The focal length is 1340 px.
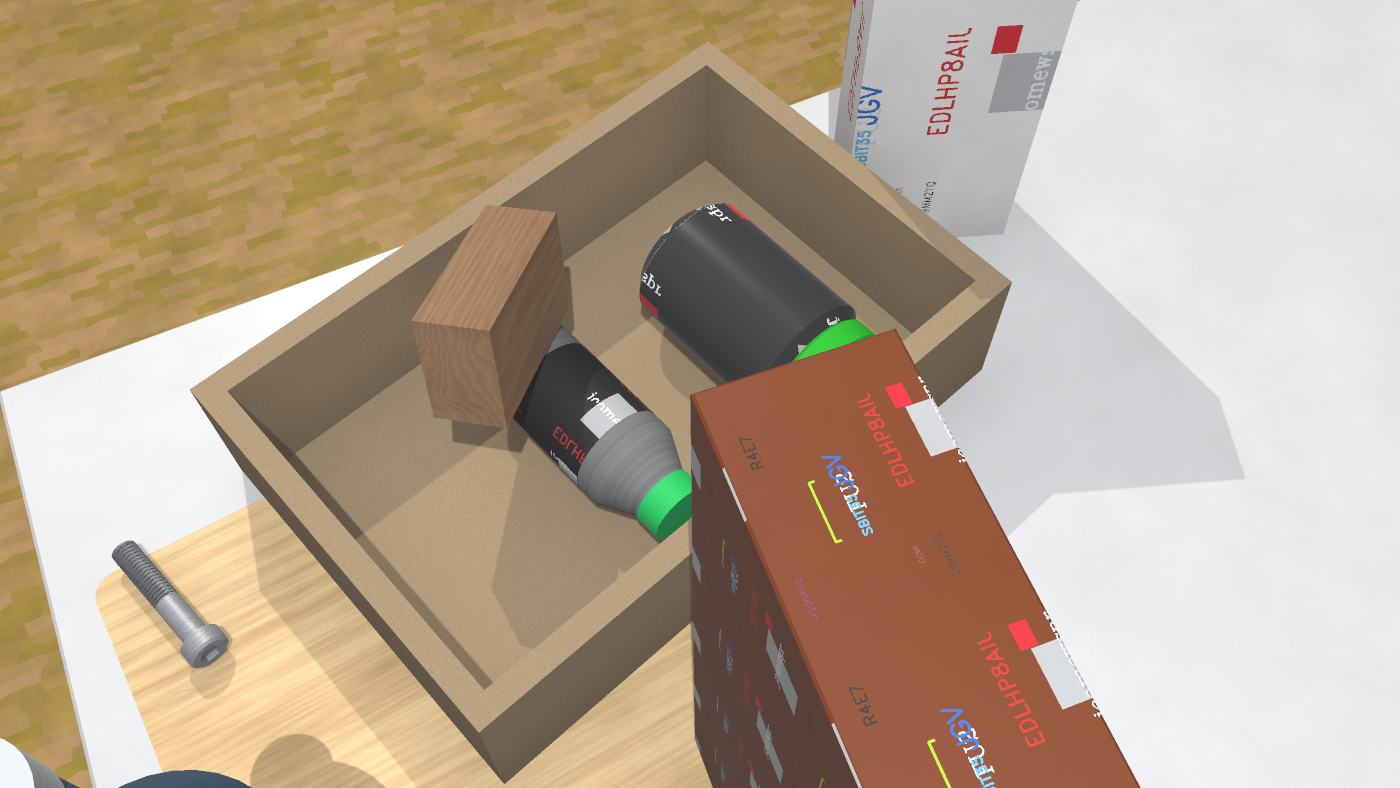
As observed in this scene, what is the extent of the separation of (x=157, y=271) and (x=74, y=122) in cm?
27.7

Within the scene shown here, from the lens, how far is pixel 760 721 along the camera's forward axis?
37.2 cm

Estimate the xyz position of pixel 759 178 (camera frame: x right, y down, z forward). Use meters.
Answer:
(0.031, -0.111, 0.692)

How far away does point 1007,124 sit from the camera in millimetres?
629

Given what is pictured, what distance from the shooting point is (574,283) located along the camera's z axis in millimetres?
685

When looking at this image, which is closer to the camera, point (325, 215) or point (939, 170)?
point (939, 170)

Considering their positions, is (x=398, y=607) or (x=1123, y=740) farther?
(x=1123, y=740)

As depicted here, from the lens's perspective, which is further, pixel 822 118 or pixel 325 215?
pixel 325 215

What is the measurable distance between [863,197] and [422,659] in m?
0.290

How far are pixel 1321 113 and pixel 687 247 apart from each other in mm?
386

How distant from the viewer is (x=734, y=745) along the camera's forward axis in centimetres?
44.4

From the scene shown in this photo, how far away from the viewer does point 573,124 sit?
1.695 m

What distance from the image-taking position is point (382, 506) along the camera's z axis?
62.1cm

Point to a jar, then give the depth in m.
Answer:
[740, 296], 0.604 m

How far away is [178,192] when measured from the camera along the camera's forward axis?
1.640 m

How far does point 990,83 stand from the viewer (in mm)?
604

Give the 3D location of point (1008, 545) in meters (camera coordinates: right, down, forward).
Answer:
(0.069, 0.034, 0.298)

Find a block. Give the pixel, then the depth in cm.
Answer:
(492,316), 53.7 cm

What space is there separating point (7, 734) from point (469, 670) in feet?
3.098
